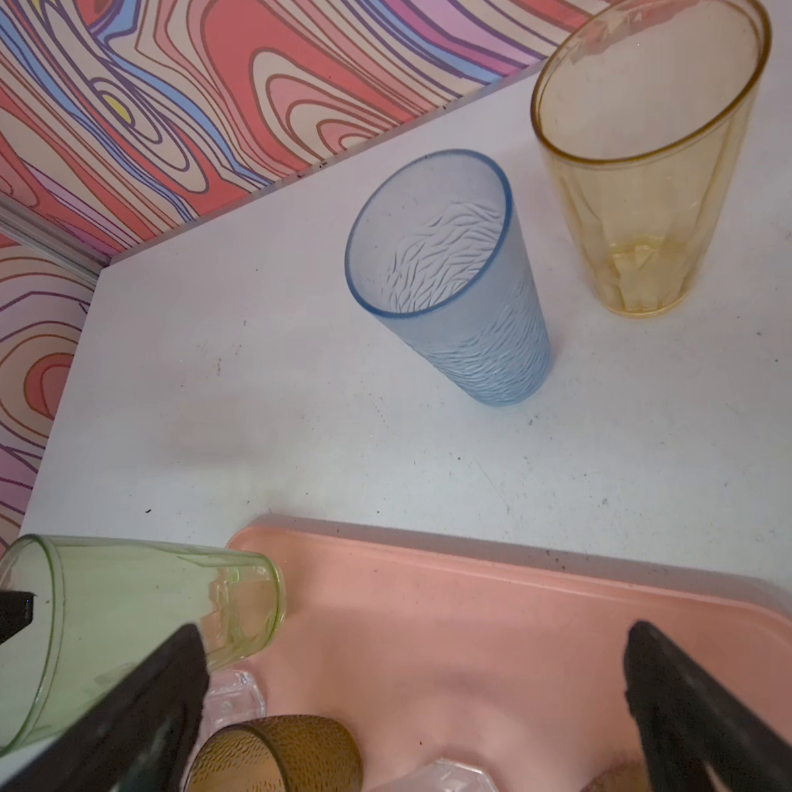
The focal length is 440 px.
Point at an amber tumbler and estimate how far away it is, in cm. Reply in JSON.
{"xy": [668, 59], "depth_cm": 19.2}
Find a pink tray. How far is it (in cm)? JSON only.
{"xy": [461, 658], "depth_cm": 26.2}
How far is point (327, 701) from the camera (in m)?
0.291
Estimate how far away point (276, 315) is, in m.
0.446
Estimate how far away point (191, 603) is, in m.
0.244
